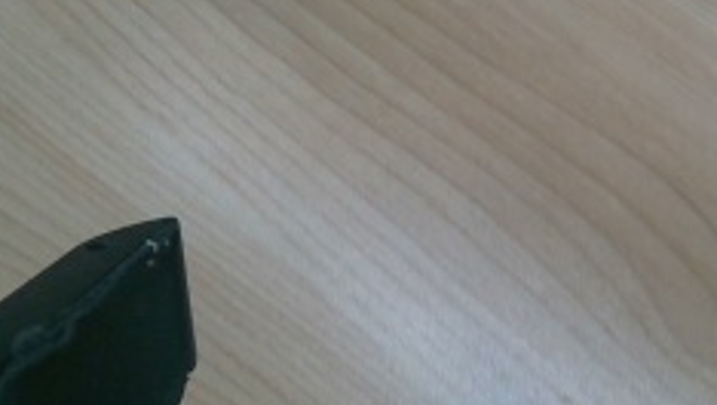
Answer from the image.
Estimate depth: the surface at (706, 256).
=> 16 cm.
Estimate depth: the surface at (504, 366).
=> 15 cm.
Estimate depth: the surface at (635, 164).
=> 17 cm.
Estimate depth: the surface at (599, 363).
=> 15 cm.
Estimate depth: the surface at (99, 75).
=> 19 cm.
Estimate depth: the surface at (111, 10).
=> 20 cm.
